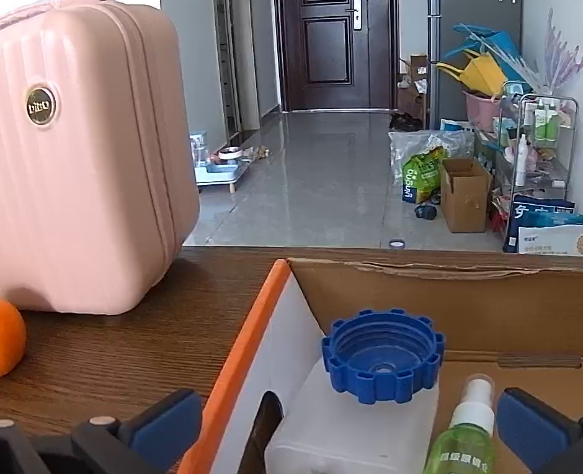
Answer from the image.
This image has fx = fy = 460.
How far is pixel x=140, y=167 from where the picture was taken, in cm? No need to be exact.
About 32 centimeters.
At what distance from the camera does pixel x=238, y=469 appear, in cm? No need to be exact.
About 17 centimeters.
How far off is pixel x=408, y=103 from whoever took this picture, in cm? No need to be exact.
About 385 centimeters.
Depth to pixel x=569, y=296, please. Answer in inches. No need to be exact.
About 9 inches.
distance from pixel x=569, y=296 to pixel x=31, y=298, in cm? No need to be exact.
About 40 centimeters.
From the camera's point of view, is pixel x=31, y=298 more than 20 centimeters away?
Yes.
